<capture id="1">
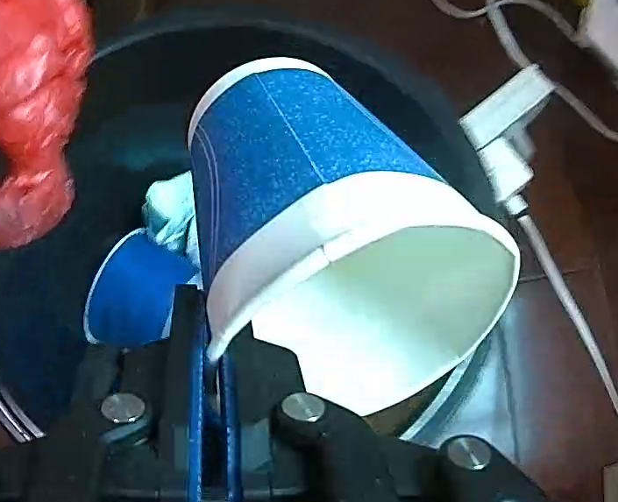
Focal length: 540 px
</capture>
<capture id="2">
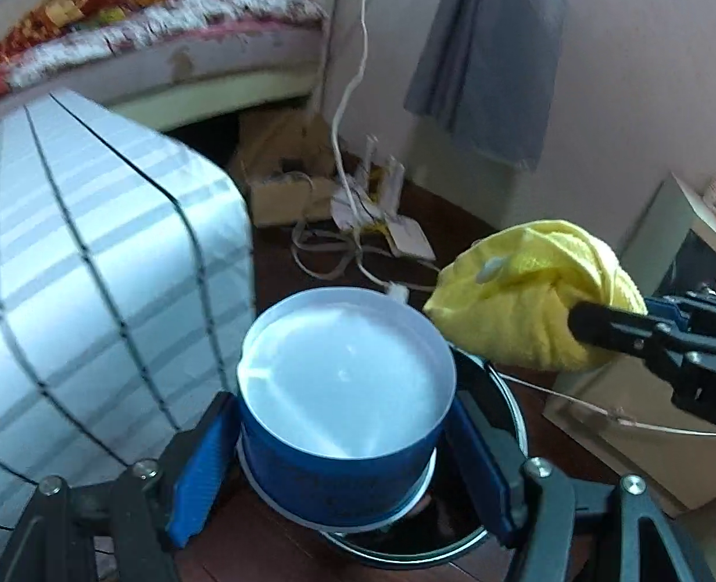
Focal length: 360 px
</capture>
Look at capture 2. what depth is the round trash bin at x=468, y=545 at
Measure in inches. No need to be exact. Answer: 9 inches
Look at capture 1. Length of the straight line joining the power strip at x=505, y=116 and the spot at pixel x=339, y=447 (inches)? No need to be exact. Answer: 18 inches
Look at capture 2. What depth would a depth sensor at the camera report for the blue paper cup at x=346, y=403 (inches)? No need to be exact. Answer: 4 inches
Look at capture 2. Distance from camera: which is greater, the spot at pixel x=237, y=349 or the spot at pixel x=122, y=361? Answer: the spot at pixel x=237, y=349
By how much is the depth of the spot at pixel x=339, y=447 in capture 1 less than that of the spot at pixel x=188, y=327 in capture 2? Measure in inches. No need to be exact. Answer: 4 inches
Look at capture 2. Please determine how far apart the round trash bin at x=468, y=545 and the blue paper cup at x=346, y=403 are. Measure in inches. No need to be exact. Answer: 9 inches
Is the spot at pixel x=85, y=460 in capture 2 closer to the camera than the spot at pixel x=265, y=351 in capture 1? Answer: no
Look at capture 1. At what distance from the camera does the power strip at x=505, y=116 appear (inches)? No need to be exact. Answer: 18 inches
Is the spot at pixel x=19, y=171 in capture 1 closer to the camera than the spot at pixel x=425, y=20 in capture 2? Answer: yes
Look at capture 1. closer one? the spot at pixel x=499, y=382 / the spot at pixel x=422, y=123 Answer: the spot at pixel x=422, y=123
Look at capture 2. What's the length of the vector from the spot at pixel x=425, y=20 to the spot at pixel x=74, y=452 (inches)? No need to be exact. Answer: 38 inches
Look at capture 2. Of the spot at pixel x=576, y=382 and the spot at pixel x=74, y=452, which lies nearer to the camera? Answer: the spot at pixel x=74, y=452
